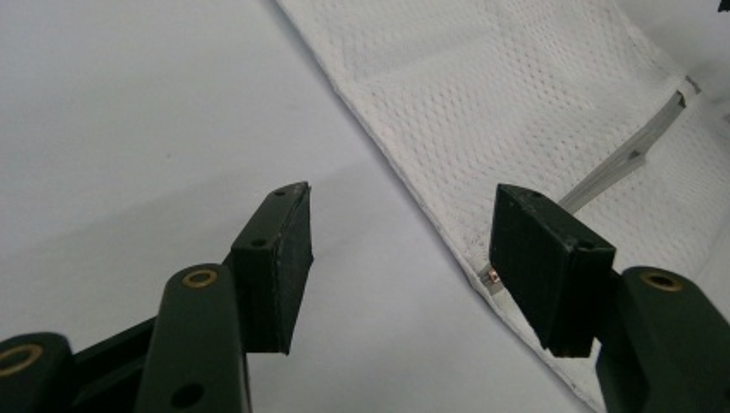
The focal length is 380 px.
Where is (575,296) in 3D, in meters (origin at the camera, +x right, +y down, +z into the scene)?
(0.042, 0.018, 0.074)

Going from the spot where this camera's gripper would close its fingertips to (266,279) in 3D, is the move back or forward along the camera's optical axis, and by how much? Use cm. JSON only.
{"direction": "back", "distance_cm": 3.8}

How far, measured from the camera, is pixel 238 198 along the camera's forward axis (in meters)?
0.146

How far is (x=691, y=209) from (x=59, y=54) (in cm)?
34.7

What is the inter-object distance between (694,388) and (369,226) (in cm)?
12.1

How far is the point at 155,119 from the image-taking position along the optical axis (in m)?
0.147

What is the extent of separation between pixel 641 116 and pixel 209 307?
0.978 ft

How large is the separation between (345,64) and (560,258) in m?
0.147

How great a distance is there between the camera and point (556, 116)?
22.5 cm

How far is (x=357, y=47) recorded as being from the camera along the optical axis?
0.194 m

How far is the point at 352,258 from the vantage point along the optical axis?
6.00 inches

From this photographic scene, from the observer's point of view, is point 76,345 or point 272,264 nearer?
point 272,264

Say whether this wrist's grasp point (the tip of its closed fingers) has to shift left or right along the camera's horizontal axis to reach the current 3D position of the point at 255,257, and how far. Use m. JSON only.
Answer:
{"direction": "left", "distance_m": 0.031}

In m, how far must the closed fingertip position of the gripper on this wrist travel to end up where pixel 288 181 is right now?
0.062

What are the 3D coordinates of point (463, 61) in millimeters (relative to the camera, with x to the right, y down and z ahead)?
(58, -85, 218)

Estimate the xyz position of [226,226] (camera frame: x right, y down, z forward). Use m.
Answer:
(-0.052, 0.007, 0.141)

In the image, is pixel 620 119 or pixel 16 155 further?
pixel 620 119

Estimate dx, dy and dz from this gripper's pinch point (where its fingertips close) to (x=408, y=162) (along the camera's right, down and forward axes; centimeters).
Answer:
(1.1, -2.3, 6.7)

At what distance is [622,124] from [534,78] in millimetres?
66

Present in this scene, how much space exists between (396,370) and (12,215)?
141mm

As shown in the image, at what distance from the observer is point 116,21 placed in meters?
0.156

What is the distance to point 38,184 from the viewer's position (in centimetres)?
12.5

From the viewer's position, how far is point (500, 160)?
0.654 ft

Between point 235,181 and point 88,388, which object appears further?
point 235,181

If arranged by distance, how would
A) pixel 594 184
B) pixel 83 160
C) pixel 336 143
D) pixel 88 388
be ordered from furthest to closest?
1. pixel 594 184
2. pixel 336 143
3. pixel 83 160
4. pixel 88 388

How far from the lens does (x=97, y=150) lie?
13.5 centimetres

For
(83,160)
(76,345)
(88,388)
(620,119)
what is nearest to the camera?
(88,388)
